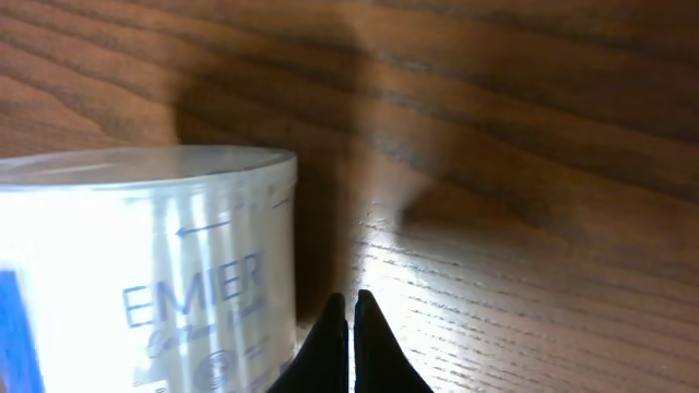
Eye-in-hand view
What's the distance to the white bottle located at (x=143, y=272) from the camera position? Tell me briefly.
84 mm from the camera.
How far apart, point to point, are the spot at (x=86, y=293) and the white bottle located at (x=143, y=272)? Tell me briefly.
~14 mm
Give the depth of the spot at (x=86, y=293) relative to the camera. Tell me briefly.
It's about 83 mm away.
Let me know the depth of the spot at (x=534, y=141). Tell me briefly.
102 mm from the camera.
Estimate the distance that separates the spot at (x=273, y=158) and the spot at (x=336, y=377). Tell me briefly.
That's roughly 71 mm.
